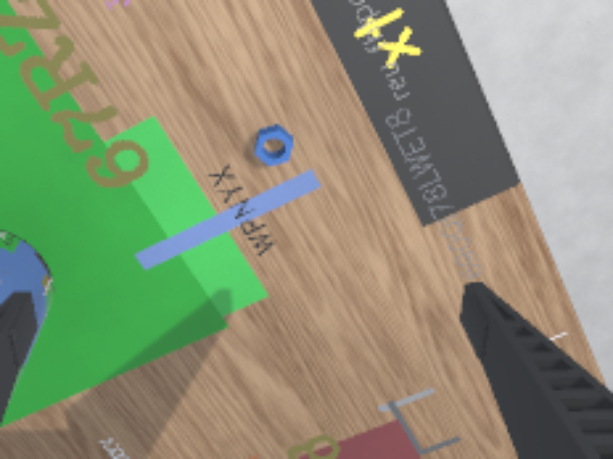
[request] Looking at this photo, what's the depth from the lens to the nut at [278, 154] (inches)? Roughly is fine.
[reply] I'd say 10 in.
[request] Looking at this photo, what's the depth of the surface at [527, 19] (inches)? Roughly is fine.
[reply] I'd say 46 in.
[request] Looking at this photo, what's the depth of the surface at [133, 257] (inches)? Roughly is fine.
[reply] I'd say 11 in.
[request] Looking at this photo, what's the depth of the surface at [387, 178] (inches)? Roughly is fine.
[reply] I'd say 11 in.
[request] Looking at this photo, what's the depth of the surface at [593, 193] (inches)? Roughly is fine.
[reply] I'd say 53 in.
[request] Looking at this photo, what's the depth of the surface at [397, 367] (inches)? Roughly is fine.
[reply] I'd say 12 in.
